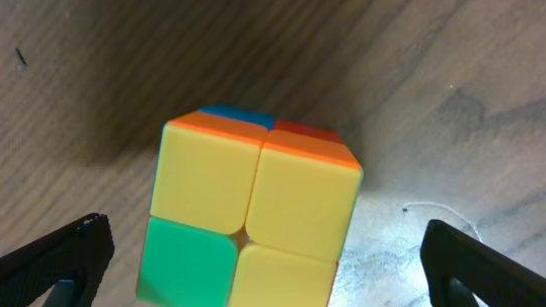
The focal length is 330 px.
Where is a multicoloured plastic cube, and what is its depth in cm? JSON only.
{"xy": [259, 174], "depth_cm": 7.9}
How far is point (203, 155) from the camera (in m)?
0.08
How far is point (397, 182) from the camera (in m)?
0.12
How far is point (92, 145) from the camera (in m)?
0.14
